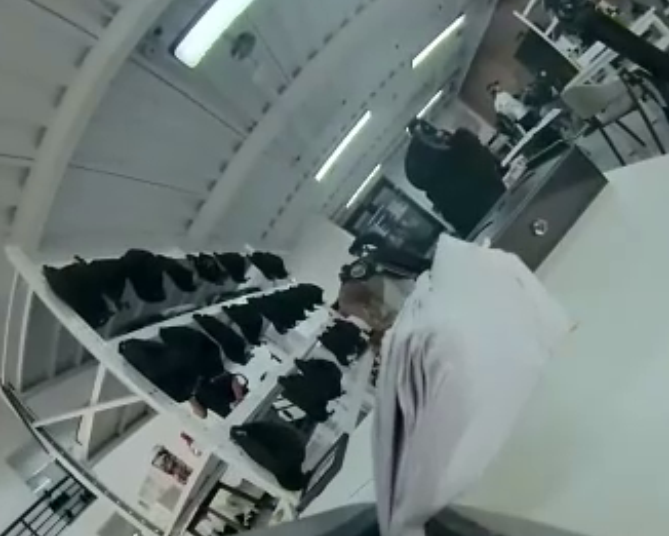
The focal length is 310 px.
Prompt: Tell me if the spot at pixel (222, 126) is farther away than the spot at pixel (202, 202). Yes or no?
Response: no

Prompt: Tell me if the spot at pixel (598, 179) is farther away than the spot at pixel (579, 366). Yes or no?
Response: yes

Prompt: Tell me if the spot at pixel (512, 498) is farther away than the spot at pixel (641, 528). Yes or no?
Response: yes

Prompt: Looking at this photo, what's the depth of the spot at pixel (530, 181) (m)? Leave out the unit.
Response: 0.377

